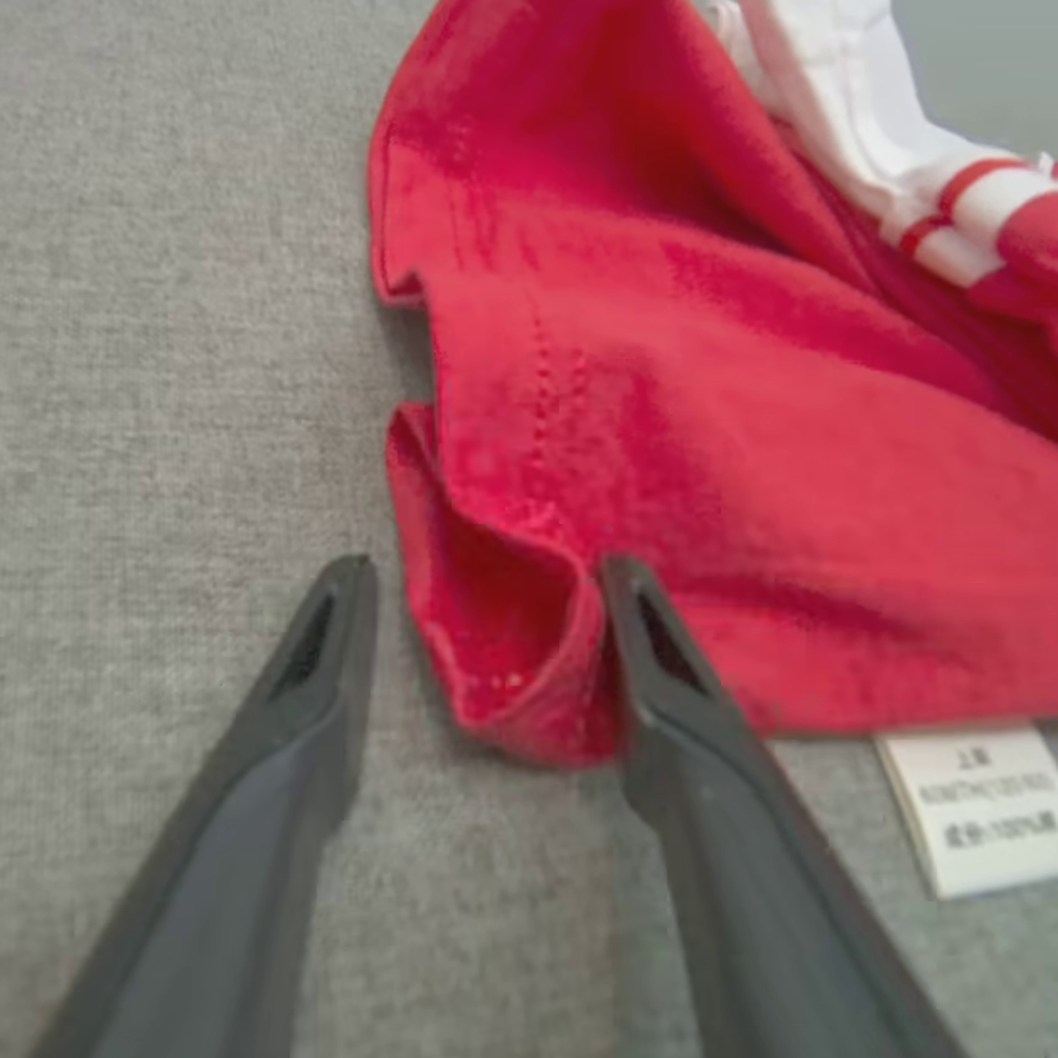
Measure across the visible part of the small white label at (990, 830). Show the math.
True size ≈ 2.1 cm
Edges: (969, 728), (1003, 888)
Apparent size = √((1003 − 969)² + (888 − 728)²) = 164 px
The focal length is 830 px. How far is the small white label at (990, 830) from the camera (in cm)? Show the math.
Depth = focal length × true size ÷ apparent size = 830 × 2.1 ÷ 164 = 10.6 cm
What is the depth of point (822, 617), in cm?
11.2
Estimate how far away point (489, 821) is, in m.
0.089
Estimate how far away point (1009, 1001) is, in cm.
9.4
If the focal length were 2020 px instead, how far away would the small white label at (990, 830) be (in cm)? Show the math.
Depth = focal length × true size ÷ apparent size = 2020 × 2.1 ÷ 164 = 25.9 cm
